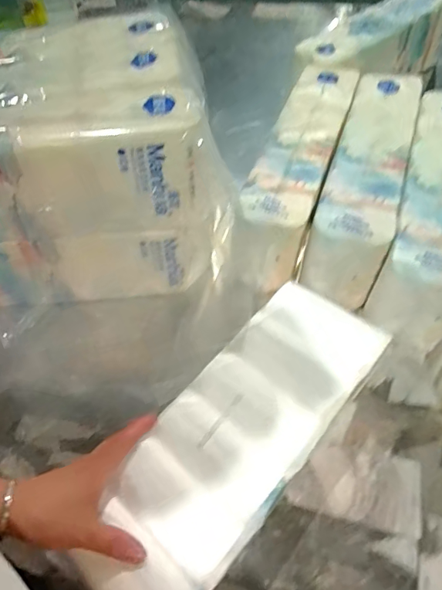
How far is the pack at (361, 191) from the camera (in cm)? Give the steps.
Edges: (400, 75), (330, 300)
Actual size ≈ 34.8 cm
Apparent size = √((400 − 330)² + (300 − 75)²) = 236 px
Focal length ≈ 460 px
Distance = focal length × actual size ÷ apparent size = 460 × 34.8 ÷ 236 = 67.8 cm
